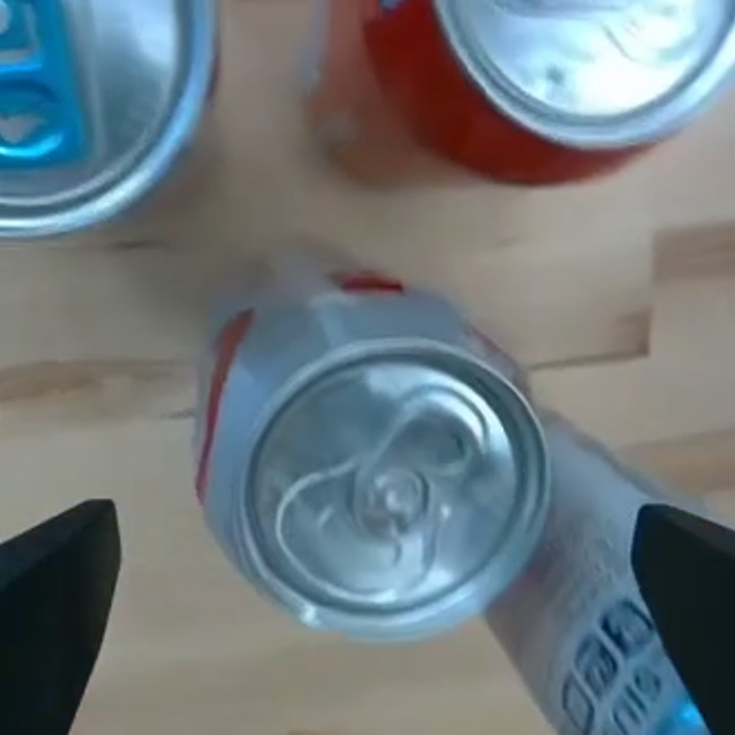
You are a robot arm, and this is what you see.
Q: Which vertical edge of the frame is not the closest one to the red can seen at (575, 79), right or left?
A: Left.
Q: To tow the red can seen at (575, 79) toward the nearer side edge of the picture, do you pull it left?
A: No.
